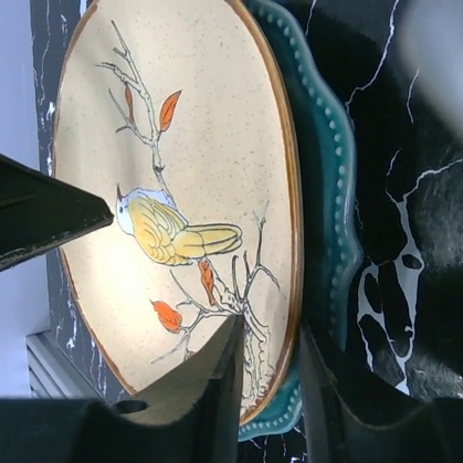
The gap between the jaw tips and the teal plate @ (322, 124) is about 6.9 cm.
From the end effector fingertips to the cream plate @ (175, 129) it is 10.5 cm.
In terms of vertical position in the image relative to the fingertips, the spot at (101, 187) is further up.
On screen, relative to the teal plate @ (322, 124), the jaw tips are lower.
